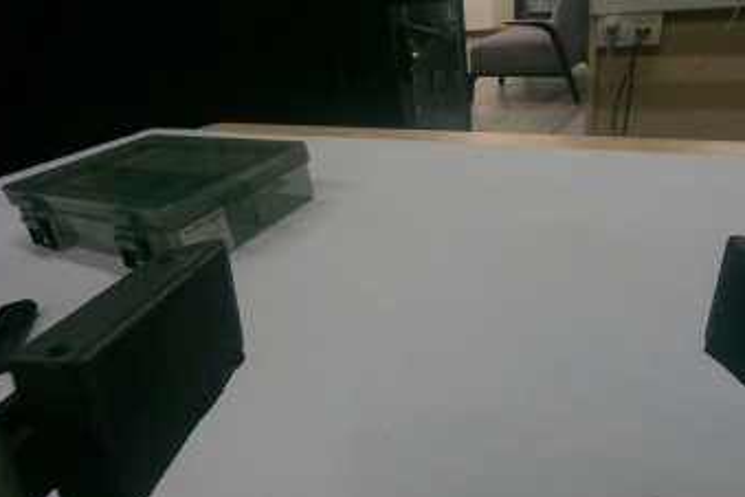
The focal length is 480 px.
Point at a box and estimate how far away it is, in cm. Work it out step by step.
Pixel: (161, 185)
Endpoints: (24, 221), (307, 170)
Size in the image = √((307 - 24)² + (221 - 170)²) = 288 px
Actual size ≈ 20.8 cm
Depth = focal length × actual size / size in the image = 480 × 20.8 / 288 = 34.7 cm
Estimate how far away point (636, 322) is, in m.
0.22
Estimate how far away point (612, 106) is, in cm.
149.4
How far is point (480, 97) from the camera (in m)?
3.70
